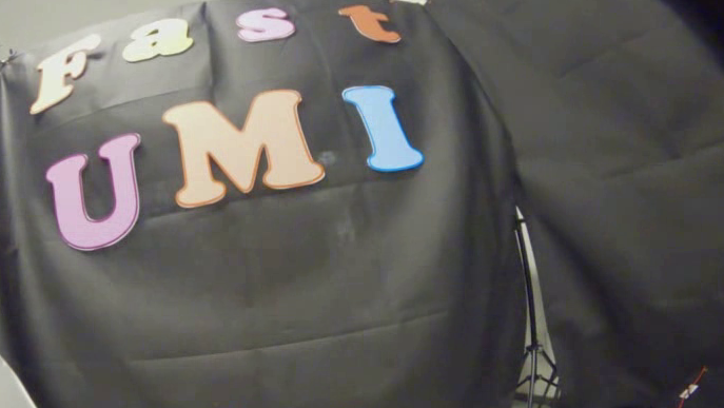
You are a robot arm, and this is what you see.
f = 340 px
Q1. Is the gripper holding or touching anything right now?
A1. No gripper can be seen in the photo, and nothing appears to be held.

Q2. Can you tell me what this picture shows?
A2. It shows colourful letters spelling "Fast UMI" on a wrinkled dark cloth backdrop, with a thin stand visible towards the lower right.

Q3. what depth is the surface at (269, 107) at
A3. 80.4 cm.

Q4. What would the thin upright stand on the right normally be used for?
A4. A stand like that is normally used to hold up equipment such as a light, a camera or a backdrop.

Q5. Given the point at pixel (257, 299) and the surface at (407, 26), return the one farther from the camera.
A5. The surface at (407, 26).

Q6. Determine whether the surface at (218, 70) is positioned farther from the camera than the surface at (270, 215). Write 1 for yes and 0 for no.
A6. 1

